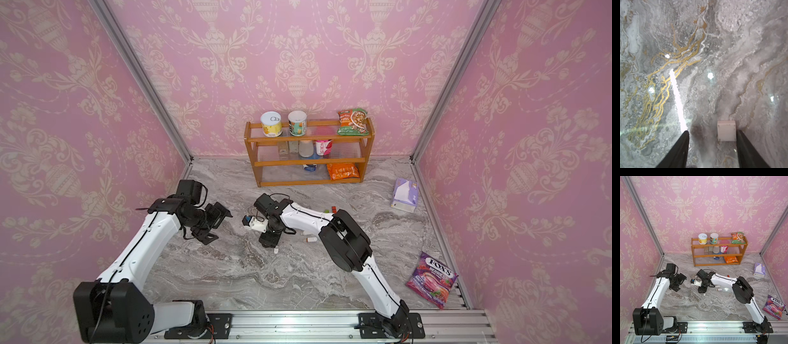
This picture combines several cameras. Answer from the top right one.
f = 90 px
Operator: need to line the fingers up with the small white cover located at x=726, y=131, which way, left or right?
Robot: Right
